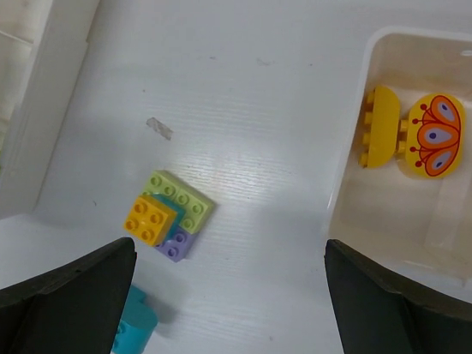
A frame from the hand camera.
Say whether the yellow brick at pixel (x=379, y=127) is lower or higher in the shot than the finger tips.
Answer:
In the shot, the yellow brick at pixel (x=379, y=127) appears higher than the finger tips.
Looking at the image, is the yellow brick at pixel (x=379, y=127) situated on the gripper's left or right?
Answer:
It's right for the yellow brick at pixel (x=379, y=127).
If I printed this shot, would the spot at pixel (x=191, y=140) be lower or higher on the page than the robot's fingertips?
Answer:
In the shot, the spot at pixel (x=191, y=140) appears higher than the robot's fingertips.
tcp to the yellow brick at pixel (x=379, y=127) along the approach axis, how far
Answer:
12.8 cm from the fingertips.
